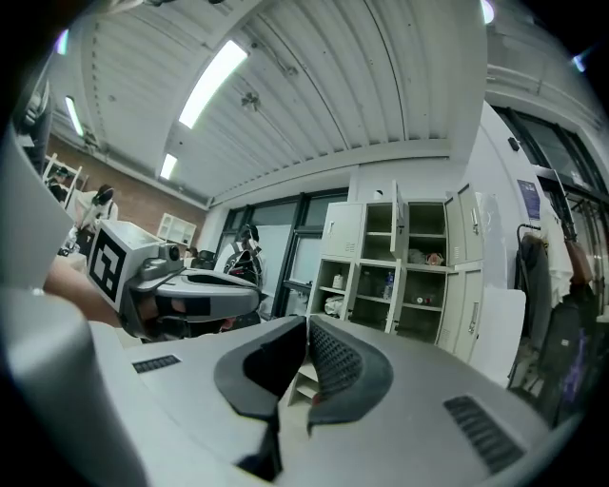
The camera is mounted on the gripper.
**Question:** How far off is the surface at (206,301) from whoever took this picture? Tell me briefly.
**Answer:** Relative to the camera, the surface at (206,301) sits at a depth of 11.5 cm.

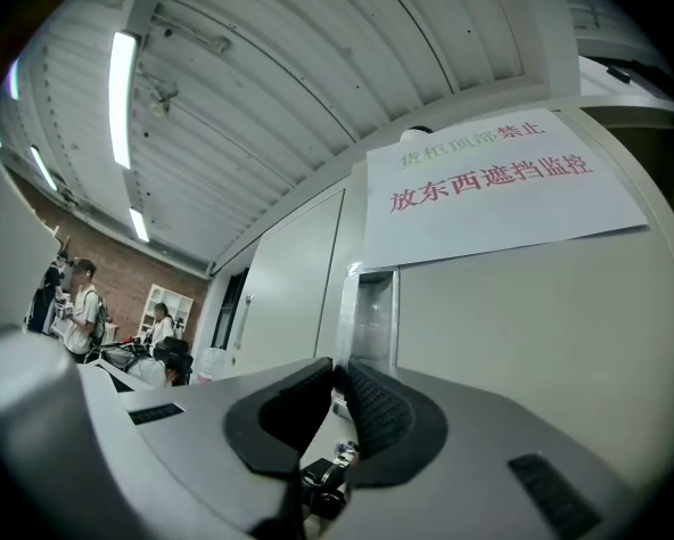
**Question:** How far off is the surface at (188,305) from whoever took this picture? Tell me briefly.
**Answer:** Relative to the camera, the surface at (188,305) sits at a depth of 343.5 cm.

